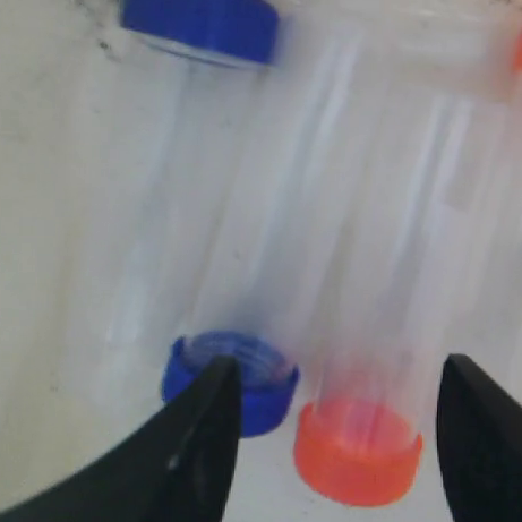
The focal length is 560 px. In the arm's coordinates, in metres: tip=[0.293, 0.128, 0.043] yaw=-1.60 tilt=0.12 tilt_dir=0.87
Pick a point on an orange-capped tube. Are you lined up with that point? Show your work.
Orange-capped tube: pixel (356, 452)
Spot straight below the gripper: (355, 311)
Error right in the picture ≈ 0.003 m
Error up in the picture ≈ -0.028 m
Picture right, in the arm's axes = (cos(yaw), sin(yaw)) = (cos(-1.60), sin(-1.60)) = (-0.029, -1.000)
Picture up, in the arm's axes = (-sin(yaw), cos(yaw)) = (1.000, -0.029)
Move = error right · picture right + error up · picture up = 0.003 · (-0.029, -1.000) + (-0.028) · (1.000, -0.029) = (-0.028, -0.002) m
New position = tip + move = (0.293, 0.128) + (-0.028, -0.002) = (0.265, 0.126) m
Length of the move = √((-0.028)² + (-0.002)²) = 0.028 m
Lined up (within 0.02 m)? 0.028 ≥ 0.02, so no
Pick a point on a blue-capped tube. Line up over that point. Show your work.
Blue-capped tube: pixel (253, 391)
Spot straight below the gripper: (355, 311)
Error right in the picture ≈ -0.024 m
Error up in the picture ≈ -0.011 m
Picture right, in the arm's axes = (cos(yaw), sin(yaw)) = (cos(-1.60), sin(-1.60)) = (-0.029, -1.000)
Picture up, in the arm's axes = (-sin(yaw), cos(yaw)) = (1.000, -0.029)
Move = error right · picture right + error up · picture up = -0.024 · (-0.029, -1.000) + (-0.011) · (1.000, -0.029) = (-0.010, 0.024) m
New position = tip + move = (0.293, 0.128) + (-0.010, 0.024) = (0.283, 0.152) m
Length of the move = √((-0.010)² + 0.024²) = 0.026 m
Lined up before the move (within 0.02 m)? 0.026 ≥ 0.02, so no
